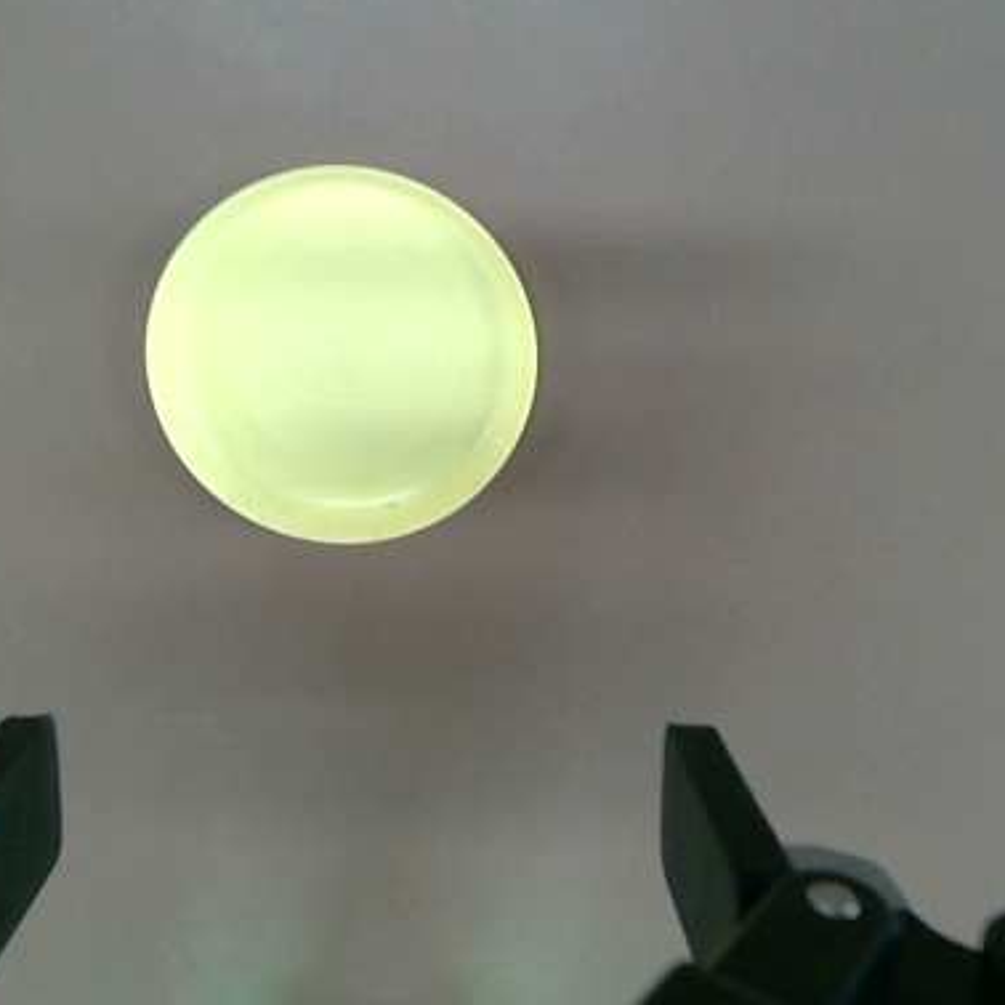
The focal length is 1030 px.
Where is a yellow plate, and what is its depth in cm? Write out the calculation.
Pixel: (338, 325)
Opposite edges: (147, 353), (535, 353)
Span in pixels = 535 − 147 = 388 px
Physical span ≈ 18.6 cm
Depth = focal length × physical span ÷ span in pixels = 1030 × 18.6 ÷ 388 = 49.4 cm
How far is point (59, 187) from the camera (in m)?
0.483
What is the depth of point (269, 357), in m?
0.505
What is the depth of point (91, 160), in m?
0.479
